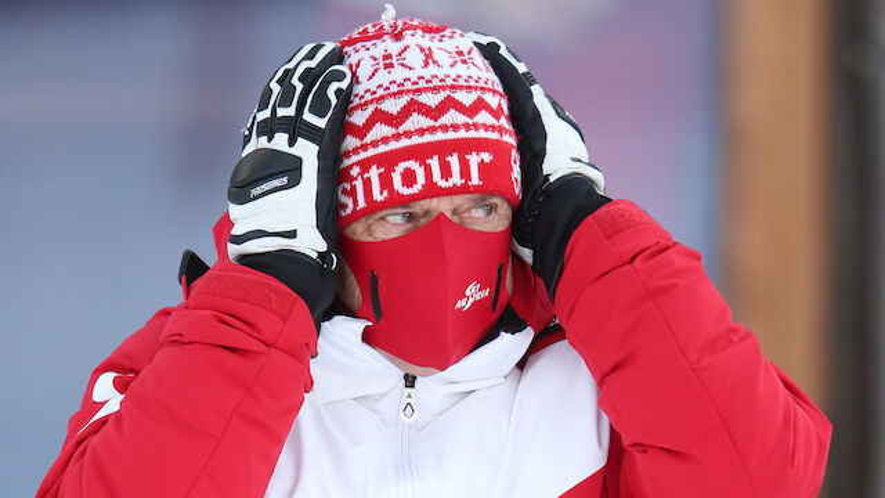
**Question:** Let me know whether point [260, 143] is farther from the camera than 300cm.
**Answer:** no

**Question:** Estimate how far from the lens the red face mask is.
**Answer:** 129cm

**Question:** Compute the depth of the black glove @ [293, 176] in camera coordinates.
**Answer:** 125cm

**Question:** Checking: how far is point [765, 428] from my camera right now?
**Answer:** 119cm

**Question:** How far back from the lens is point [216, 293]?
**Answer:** 121cm

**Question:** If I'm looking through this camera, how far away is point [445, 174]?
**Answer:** 127cm

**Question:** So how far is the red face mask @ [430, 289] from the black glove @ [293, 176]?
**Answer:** 17cm

